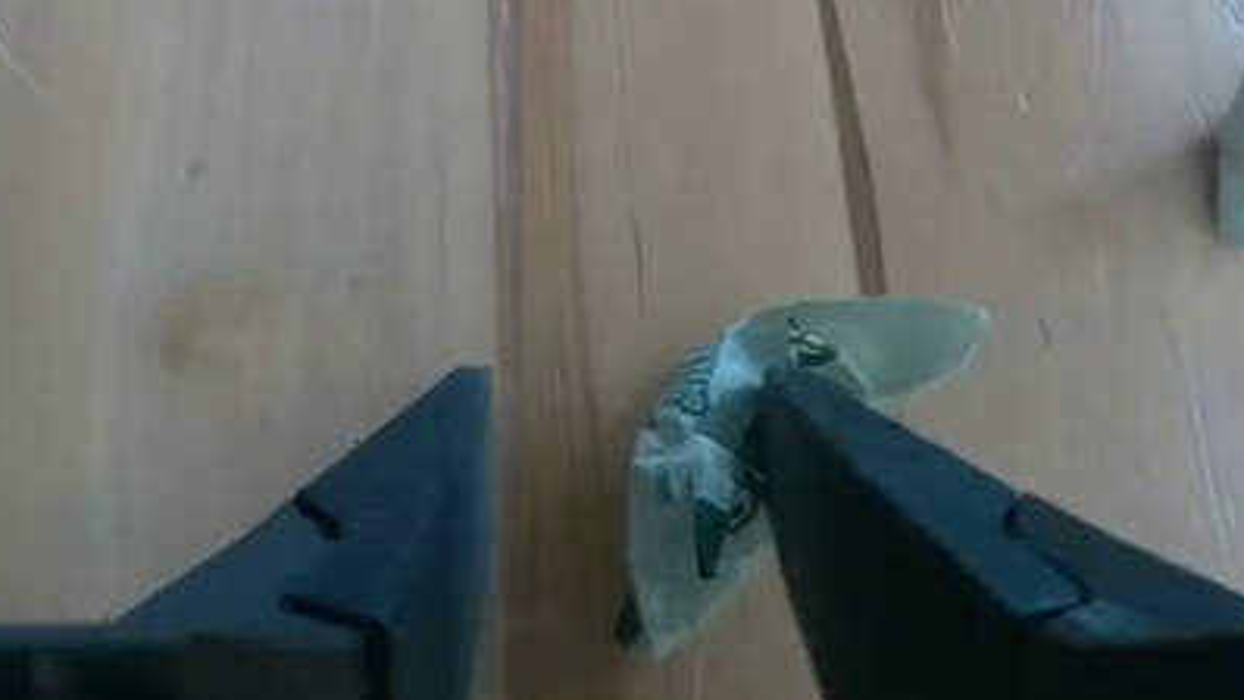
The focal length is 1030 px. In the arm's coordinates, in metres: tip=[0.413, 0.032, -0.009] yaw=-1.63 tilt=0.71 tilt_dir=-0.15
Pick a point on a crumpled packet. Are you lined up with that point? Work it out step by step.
Crumpled packet: at (695, 460)
Where the gripper would land if it went straight down: (653, 423)
Offset right in the image ≈ 0.003 m
Offset up in the image ≈ -0.005 m
Image right, in the arm's axes = (cos(yaw), sin(yaw)) = (cos(-1.63), sin(-1.63)) = (-0.059, -0.998)
Image up, in the arm's axes = (-sin(yaw), cos(yaw)) = (0.998, -0.059)
Move = offset right * image right + offset up * image up = 0.003 * (-0.059, -0.998) + (-0.005) * (0.998, -0.059) = (-0.005, -0.003) m
New position = tip + move = (0.413, 0.032) + (-0.005, -0.003) = (0.408, 0.029) m
Distance to move = sqrt((-0.005)^2 + (-0.003)^2) = 0.006 m
Lined up (within 0.02 m)? 0.006 < 0.02, so yes
